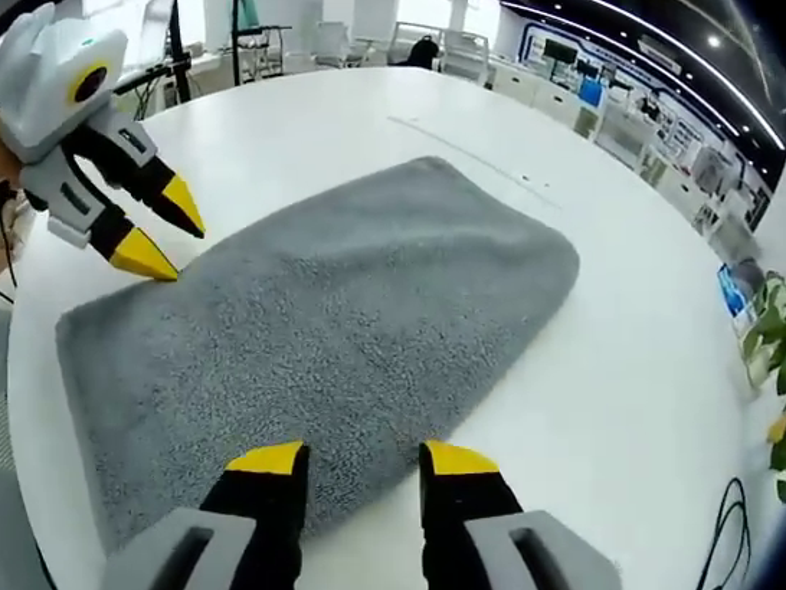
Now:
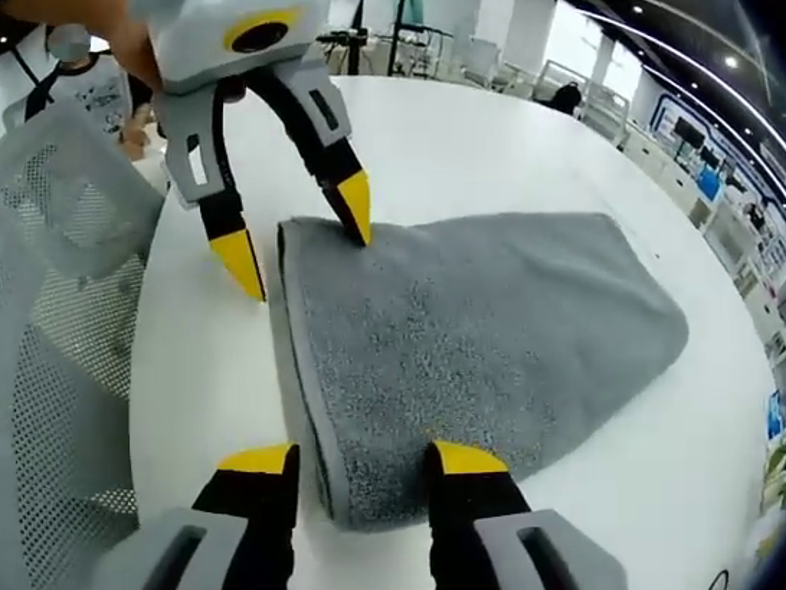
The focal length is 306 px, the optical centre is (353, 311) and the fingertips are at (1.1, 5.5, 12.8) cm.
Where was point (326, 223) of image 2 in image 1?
[110, 295]
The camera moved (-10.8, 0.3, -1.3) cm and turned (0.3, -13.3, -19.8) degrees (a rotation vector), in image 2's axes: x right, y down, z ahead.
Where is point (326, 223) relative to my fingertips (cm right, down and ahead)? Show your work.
Same point in image 1: (110, 295)
Lens distortion: too large to triangulate
Depth ≈ 20.7 cm
Right of the camera ≈ -2.0 cm
Down from the camera ≈ -6.1 cm
Offset = (right, down, depth) - fingertips = (-2.0, -6.1, 20.7) - (1.1, 5.5, 12.8) = (-3.1, -11.6, 7.9) cm
Would the fingertips close on that exact spot? no
